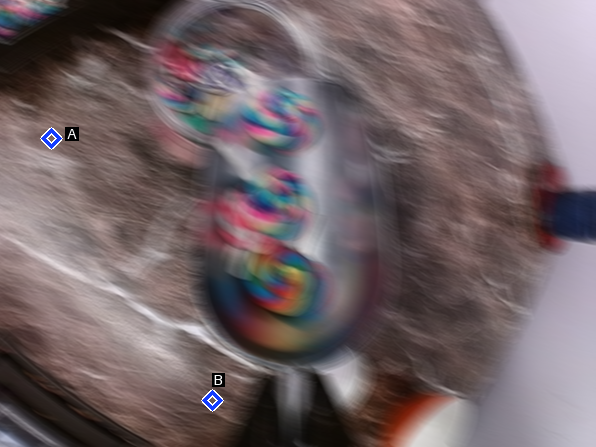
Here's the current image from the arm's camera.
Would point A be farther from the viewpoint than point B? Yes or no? No
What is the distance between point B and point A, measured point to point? 9.4 inches
